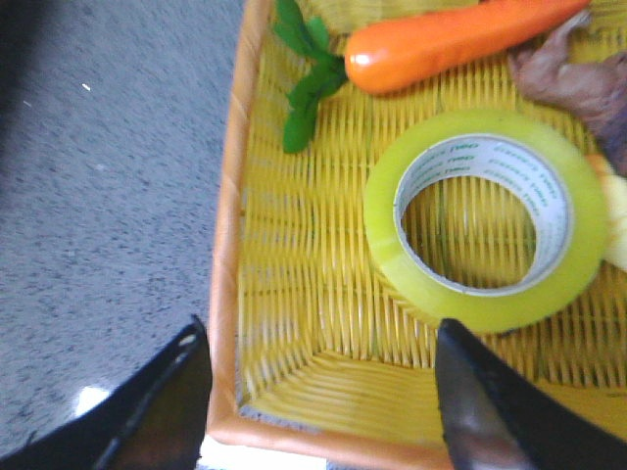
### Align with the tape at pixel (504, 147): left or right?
right

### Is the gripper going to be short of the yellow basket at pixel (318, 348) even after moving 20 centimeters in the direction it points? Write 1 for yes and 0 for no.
0

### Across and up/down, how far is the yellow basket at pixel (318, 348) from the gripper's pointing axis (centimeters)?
right: 0.2, down: 8.8

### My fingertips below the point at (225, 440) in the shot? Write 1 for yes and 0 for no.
0

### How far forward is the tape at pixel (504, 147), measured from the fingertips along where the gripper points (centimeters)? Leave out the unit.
14.2

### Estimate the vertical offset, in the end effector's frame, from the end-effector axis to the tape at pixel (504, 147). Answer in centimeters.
up: 2.2

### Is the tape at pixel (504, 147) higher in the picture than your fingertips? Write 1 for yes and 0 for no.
1

